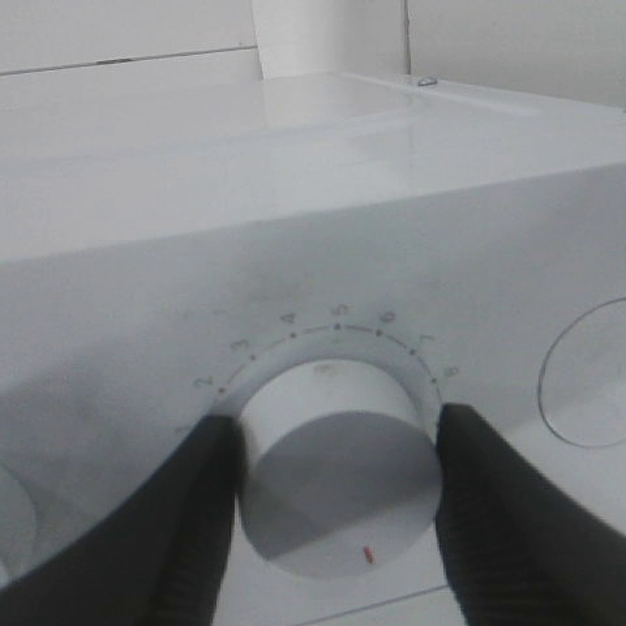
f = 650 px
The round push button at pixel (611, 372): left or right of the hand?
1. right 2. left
1. right

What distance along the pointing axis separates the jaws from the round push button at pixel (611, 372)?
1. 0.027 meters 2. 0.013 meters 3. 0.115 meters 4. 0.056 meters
1. 0.027 meters

